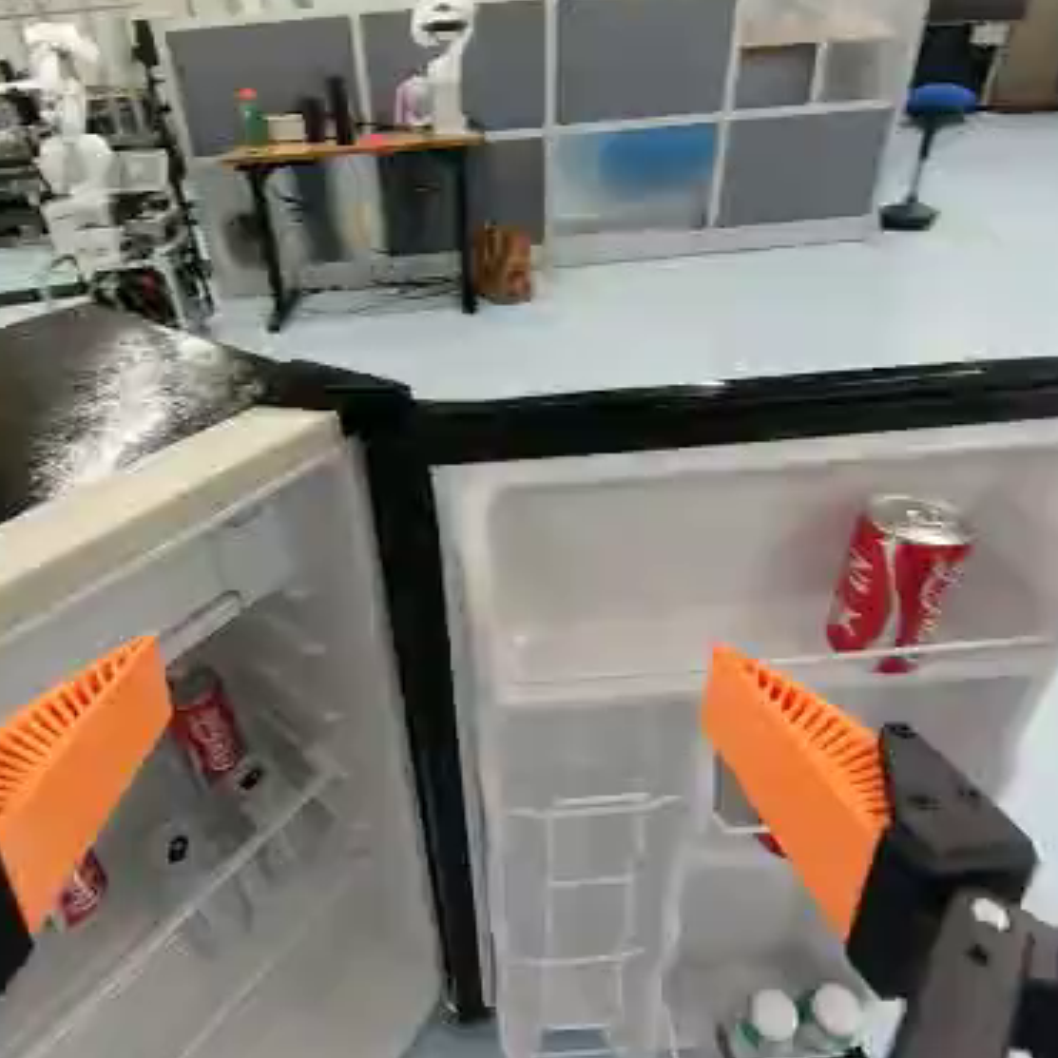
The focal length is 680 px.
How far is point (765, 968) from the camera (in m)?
0.678
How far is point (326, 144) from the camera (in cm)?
281.4
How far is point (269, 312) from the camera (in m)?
3.343
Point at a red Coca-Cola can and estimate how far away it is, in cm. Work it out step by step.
Pixel: (908, 548)
Edge pixels: (877, 647), (925, 500)
Size in the image = sqrt((925 - 877)^2 + (647 - 500)^2) = 155 px
Real size ≈ 9.4 cm
Depth = focal length * real size / size in the image = 680 * 9.4 / 155 = 41.2 cm
